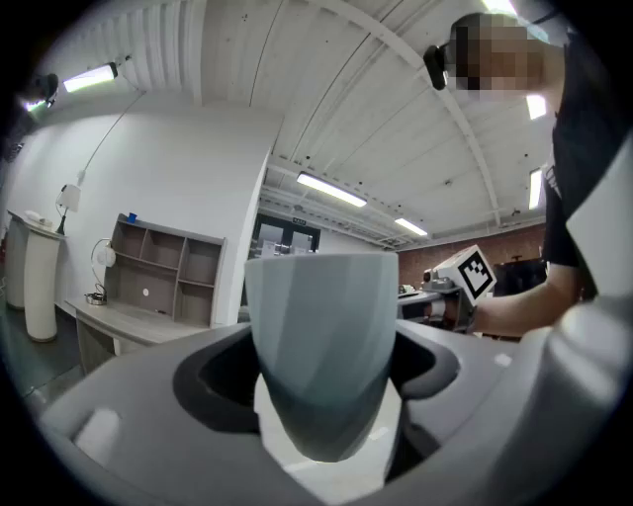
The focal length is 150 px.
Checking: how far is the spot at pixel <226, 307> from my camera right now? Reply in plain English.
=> Looking through the camera, the spot at pixel <226, 307> is about 0.94m away.
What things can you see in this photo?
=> I can see a pale blue-grey cup, a desk with a shelf unit, lamps, ceiling lights, a black-and-white square marker and a person in a dark shirt.
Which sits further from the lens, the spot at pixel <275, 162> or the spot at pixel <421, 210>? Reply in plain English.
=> Of the spot at pixel <421, 210> and the spot at pixel <275, 162>, the one farther from the camera is the spot at pixel <421, 210>.
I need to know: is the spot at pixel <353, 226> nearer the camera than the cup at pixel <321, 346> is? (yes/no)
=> No
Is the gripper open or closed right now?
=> The gripper is open, with its jaws apart on either side of the cup.
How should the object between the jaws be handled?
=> Hold the cup gently around its sides and keep it upright, since it could break if squeezed hard or dropped.
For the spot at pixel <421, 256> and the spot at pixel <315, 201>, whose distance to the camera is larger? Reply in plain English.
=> Between the spot at pixel <421, 256> and the spot at pixel <315, 201>, the greater distance from the camera belongs to the spot at pixel <421, 256>.
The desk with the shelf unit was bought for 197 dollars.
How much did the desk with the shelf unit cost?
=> 197 dollars
